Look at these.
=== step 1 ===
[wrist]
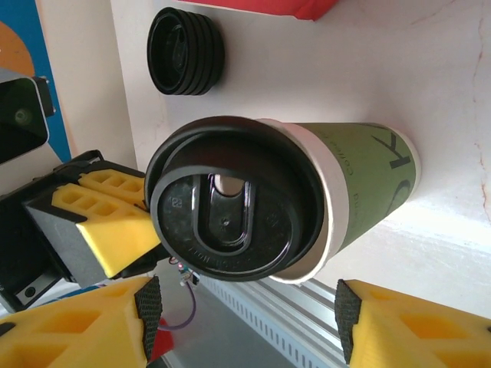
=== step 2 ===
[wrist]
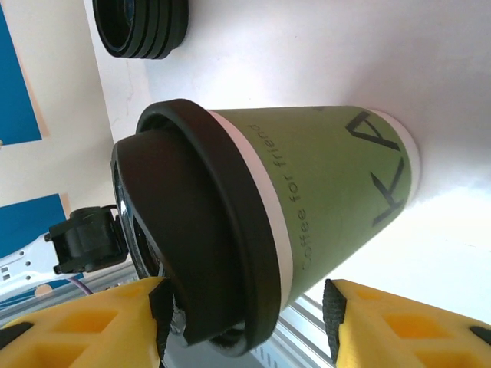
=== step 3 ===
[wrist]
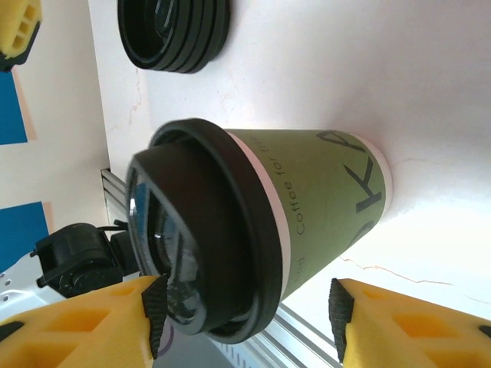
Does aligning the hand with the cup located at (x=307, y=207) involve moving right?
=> yep
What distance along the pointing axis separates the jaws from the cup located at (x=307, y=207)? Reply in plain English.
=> That'd be 2.1 cm.
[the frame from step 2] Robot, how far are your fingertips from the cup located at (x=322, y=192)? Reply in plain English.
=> Around 3.9 cm, I'd say.
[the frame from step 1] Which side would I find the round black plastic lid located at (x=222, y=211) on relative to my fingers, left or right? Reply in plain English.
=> Left, no doubt.
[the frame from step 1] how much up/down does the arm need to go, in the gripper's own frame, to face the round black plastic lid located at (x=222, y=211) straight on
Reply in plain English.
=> Should be 0.7 cm up.
